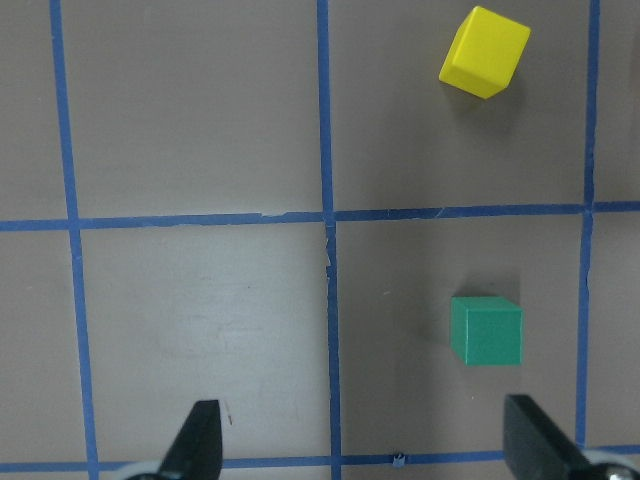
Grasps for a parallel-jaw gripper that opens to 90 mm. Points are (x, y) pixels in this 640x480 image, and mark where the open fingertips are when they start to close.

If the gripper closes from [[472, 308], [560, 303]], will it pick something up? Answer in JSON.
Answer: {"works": false, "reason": "finger_hits_object"}

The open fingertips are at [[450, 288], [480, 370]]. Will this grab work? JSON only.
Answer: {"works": true}

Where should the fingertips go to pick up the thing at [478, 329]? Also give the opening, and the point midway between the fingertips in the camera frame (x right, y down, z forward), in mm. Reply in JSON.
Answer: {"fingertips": [[435, 319], [529, 321]], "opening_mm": 86, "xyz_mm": [144, 74, 423]}

